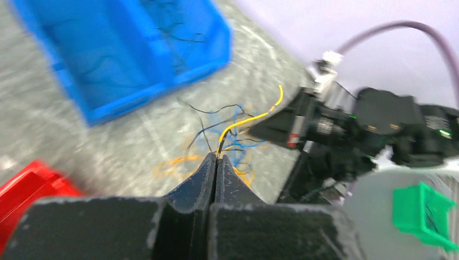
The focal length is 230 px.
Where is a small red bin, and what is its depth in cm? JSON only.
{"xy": [39, 182], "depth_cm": 33.2}
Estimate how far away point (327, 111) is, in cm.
35.4
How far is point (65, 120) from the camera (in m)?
0.398
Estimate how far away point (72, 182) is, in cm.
37.5
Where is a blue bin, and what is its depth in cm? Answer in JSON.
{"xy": [131, 49], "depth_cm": 46.4}
